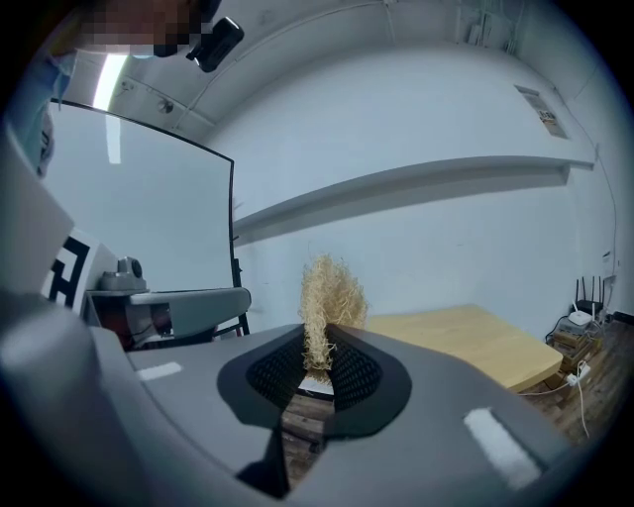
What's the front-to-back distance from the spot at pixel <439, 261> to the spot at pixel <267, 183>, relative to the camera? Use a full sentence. The spot at pixel <267, 183> is farther from the camera than the spot at pixel <439, 261> by 28 cm.
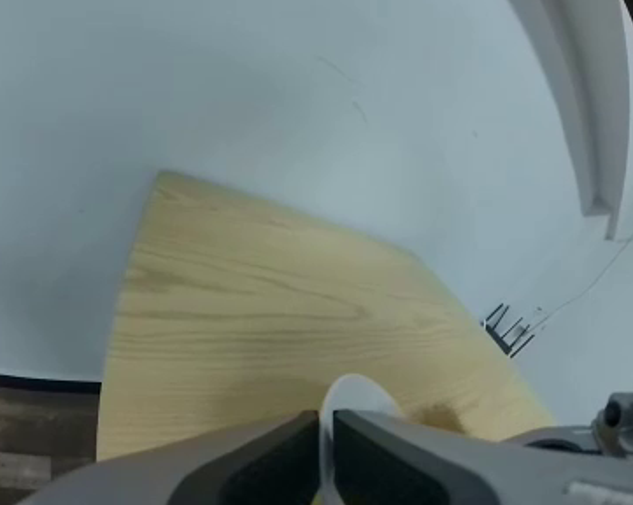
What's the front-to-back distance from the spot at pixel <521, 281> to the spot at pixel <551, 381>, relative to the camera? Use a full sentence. The spot at pixel <551, 381> is farther from the camera than the spot at pixel <521, 281> by 37 cm.
